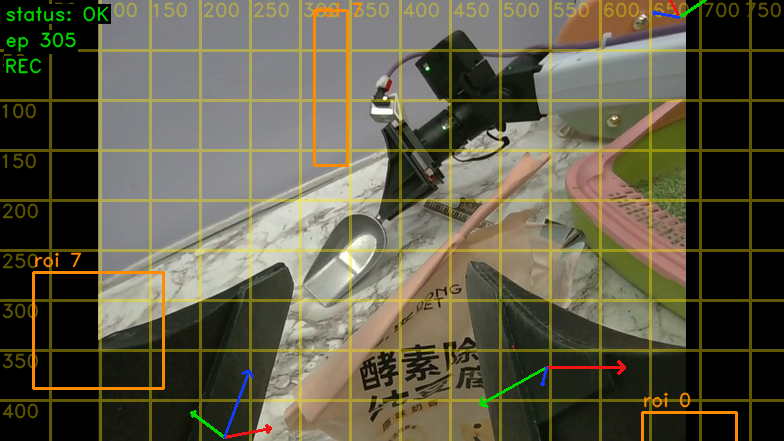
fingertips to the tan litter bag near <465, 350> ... 4.2 inches
